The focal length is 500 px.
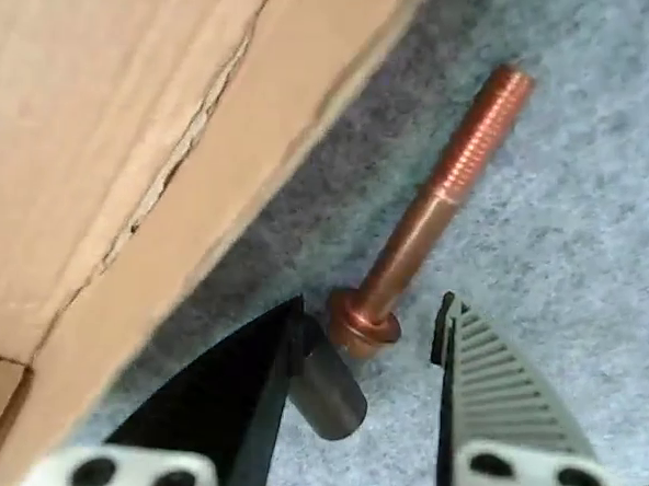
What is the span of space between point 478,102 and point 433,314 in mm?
61

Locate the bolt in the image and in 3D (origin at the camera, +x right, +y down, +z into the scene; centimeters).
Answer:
(432,208), at (2.4, -0.8, 11.1)

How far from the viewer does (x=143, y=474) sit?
0.07 meters

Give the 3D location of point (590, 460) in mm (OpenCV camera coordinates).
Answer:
(41, 33, 77)

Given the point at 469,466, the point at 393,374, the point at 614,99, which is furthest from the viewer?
the point at 393,374

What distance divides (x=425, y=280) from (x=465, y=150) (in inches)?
1.54

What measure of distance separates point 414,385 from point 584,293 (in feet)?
0.18

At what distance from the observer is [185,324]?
0.13 meters

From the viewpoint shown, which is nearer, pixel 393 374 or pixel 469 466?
pixel 469 466

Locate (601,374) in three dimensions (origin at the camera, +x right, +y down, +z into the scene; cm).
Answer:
(9.0, 4.3, 16.4)

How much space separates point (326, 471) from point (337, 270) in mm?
90

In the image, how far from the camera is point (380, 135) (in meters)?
0.10

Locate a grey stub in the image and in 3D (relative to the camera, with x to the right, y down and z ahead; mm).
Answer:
[328, 394], at (1, 40, 131)

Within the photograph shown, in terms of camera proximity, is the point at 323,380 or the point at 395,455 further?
the point at 395,455

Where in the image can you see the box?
(143, 138)

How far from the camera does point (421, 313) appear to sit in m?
0.14

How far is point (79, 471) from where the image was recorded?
74 millimetres

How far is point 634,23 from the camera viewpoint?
3.75 inches

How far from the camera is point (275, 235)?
0.11m

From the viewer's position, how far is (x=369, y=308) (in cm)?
12.4
